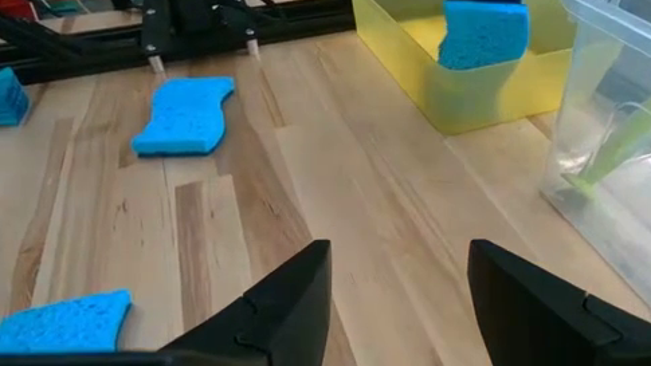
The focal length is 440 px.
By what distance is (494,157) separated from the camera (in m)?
0.350

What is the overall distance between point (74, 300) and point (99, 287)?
0.088 feet

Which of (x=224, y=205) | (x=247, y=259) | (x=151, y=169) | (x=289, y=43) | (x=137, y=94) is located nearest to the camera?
(x=247, y=259)

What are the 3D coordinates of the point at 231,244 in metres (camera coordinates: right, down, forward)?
(-0.064, 0.042, 0.306)

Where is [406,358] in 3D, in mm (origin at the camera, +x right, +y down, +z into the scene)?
(45, 97, 236)

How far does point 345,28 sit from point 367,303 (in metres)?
0.381

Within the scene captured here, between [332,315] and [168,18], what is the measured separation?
419 mm

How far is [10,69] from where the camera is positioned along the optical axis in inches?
17.37

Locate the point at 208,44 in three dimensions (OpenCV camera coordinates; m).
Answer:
(-0.129, -0.155, 0.499)

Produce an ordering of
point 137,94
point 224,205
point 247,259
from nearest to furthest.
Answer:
point 247,259 → point 224,205 → point 137,94

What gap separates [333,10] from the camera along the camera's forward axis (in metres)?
0.549

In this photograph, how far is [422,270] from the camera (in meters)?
0.277

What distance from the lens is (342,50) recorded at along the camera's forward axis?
1.659 feet

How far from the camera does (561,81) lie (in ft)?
1.189

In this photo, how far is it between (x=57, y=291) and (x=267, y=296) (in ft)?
0.890

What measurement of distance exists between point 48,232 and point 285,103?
0.220m

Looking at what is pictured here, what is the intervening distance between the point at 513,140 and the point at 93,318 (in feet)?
1.094

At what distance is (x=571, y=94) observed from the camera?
26.0 centimetres

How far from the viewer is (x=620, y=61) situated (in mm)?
207

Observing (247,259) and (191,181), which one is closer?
(247,259)

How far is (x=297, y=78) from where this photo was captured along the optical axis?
18.24 inches

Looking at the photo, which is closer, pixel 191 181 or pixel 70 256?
pixel 70 256

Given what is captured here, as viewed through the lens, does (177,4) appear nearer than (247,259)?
No
